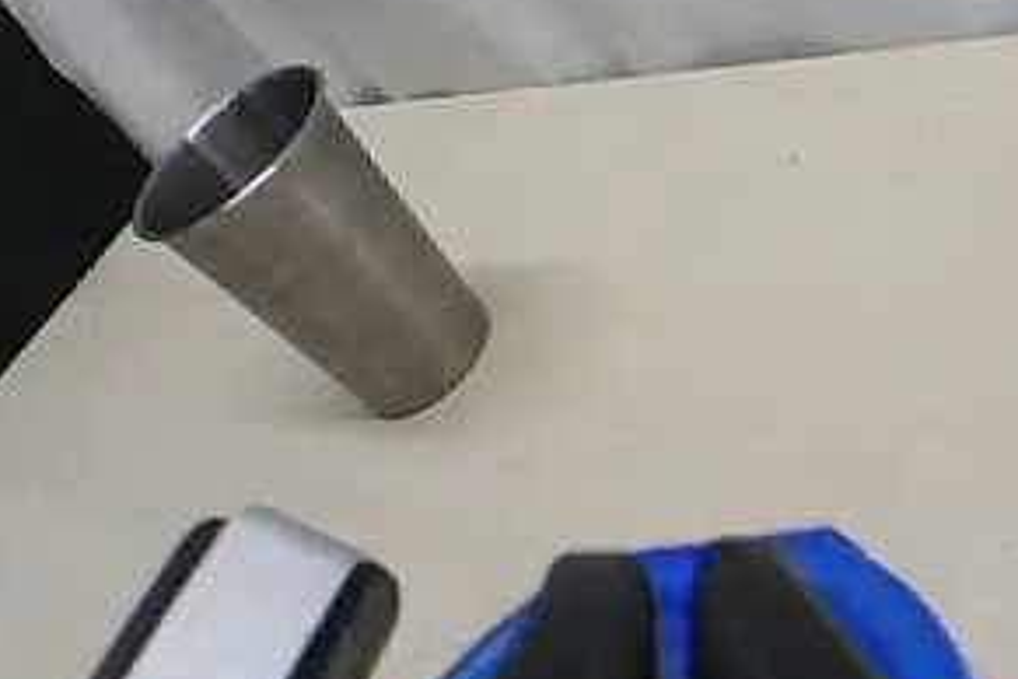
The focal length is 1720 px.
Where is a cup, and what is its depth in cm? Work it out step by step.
Position in the image: (271, 197)
Edge pixels: (204, 119), (411, 410)
Span in pixels = √((411 − 204)² + (410 − 119)²) = 357 px
True span ≈ 13.9 cm
Distance = focal length × true span / span in pixels = 1720 × 13.9 / 357 = 67.0 cm
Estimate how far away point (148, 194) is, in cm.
65.7
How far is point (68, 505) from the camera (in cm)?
78.8
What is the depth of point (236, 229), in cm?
61.6
